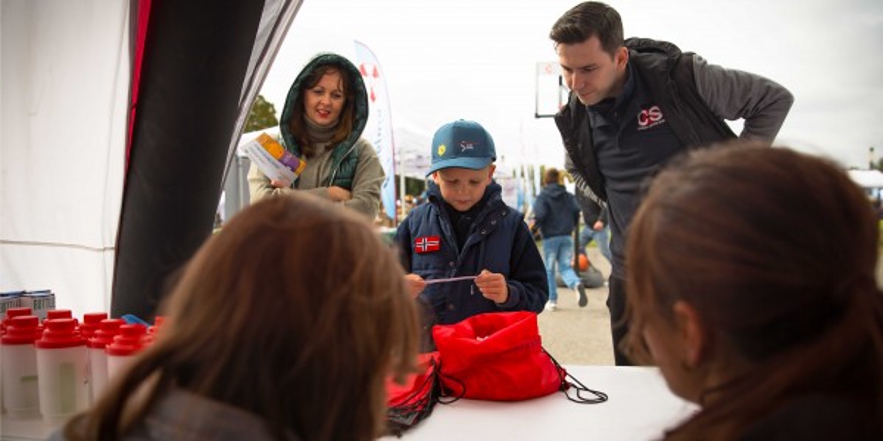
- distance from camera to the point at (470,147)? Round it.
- 2.4 m.
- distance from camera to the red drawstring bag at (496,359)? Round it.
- 1.9 m.
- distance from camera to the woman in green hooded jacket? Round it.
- 2.6 m.
